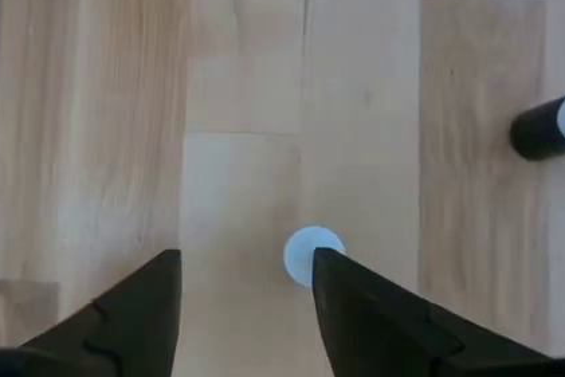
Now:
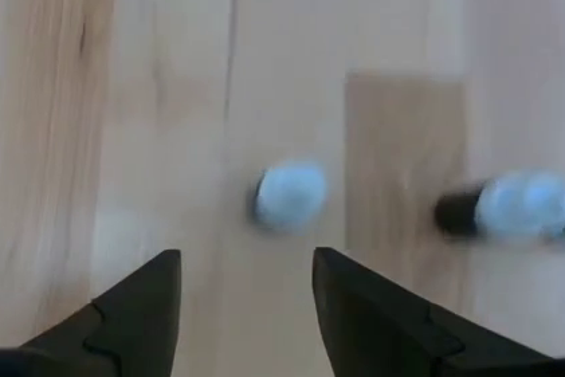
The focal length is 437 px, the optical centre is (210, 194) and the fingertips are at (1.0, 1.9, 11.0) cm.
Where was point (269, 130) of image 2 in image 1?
[346, 61]
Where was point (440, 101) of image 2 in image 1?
[518, 20]
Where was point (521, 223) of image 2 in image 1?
out of view
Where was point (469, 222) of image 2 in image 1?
[545, 137]
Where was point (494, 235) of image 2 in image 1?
out of view
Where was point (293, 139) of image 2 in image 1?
[370, 68]
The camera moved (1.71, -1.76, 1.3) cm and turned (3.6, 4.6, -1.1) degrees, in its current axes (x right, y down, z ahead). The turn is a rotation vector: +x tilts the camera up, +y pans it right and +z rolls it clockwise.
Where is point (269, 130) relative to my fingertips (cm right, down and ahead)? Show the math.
Match in image 1: (346, 61)
Lens distortion: small
With the camera's turn undone = (346, 61) rotated by (-3.6, -4.6, 1.1) degrees = (309, 95)
Disparity in x = 309 - 269 = 40 px
Pixels from centre = 309 - 210 = 99 px
Depth = (focal length * move right - pixels from centre * move ahead) / disparity = (437 * 1.71 - 99 * 1.3) / 40 = (747.27 - 128.7) / 40 = 618.57 / 40 = 15.5 cm
Right of the camera = (x - centre x) * depth / focal length = (269 - 210) * 15.5 / 437 = 2.1 cm
Down from the camera = (y - centre y) * depth / focal length = (130 - 194) * 15.5 / 437 = -2.3 cm
Offset = (right, down, depth) - fingertips = (2.1, -2.3, 15.5) - (1.0, 1.9, 11.0) = (1.1, -4.2, 4.5) cm
Between the fingers? no
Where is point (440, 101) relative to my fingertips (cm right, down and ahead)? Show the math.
Match in image 1: (518, 20)
Lens distortion: small
With the camera's turn undone = (518, 20) rotated by (-3.6, -4.6, 1.1) degrees = (465, 64)
Disparity in y = 64 - 101 = -37 px
Pixels from centre = 64 - 194 = -130 px
Depth = (focal length * move down - pixels from centre * move ahead) / disparity = (437 * (-1.76) - (-130) * 1.3) / (-37) = (-769.12 - (-169)) / (-37) = -600.12 / (-37) = 16.2 cm
Right of the camera = (x - centre x) * depth / focal length = (440 - 210) * 16.2 / 437 = 8.5 cm
Down from the camera = (y - centre y) * depth / focal length = (101 - 194) * 16.2 / 437 = -3.4 cm
Offset = (right, down, depth) - fingertips = (8.5, -3.4, 16.2) - (1.0, 1.9, 11.0) = (7.5, -5.3, 5.2) cm
Between the fingers? no
